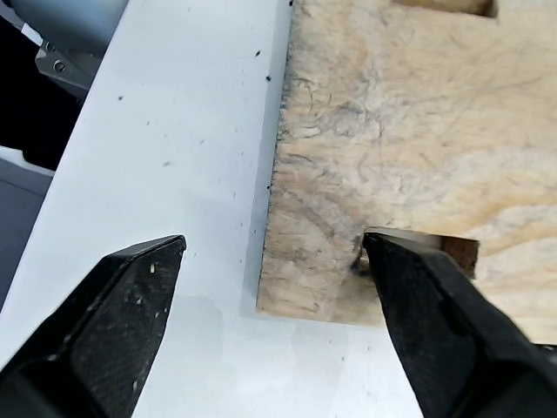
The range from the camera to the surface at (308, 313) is 10.1 cm.
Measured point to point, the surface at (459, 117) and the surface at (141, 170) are 13.7 cm apart.
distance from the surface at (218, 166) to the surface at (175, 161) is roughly 2.1 cm
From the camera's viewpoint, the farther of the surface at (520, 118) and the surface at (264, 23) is the surface at (264, 23).
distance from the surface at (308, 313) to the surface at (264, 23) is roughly 13.6 cm
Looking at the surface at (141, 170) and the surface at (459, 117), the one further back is the surface at (141, 170).
